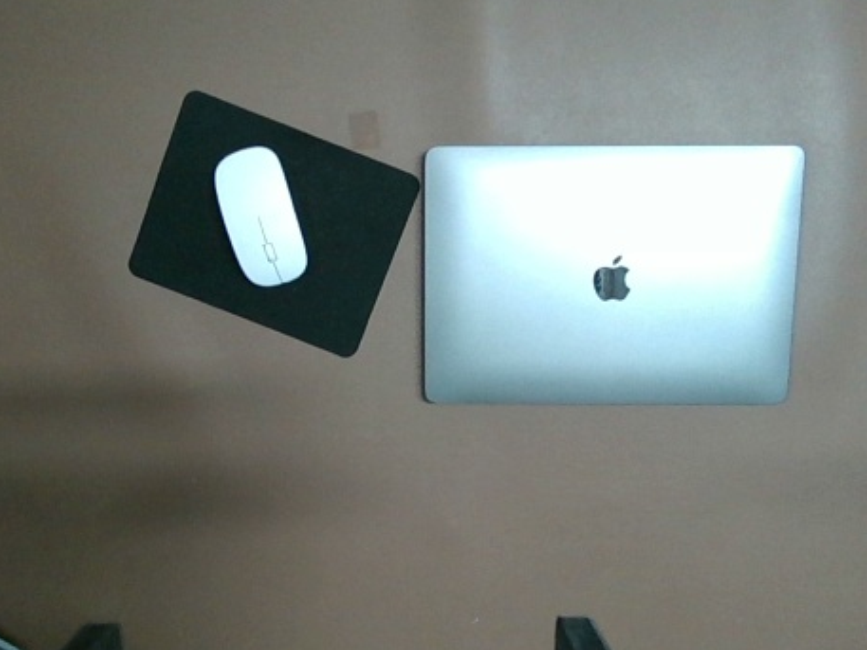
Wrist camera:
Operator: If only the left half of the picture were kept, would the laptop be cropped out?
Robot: yes
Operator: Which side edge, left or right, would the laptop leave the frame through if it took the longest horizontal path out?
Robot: left
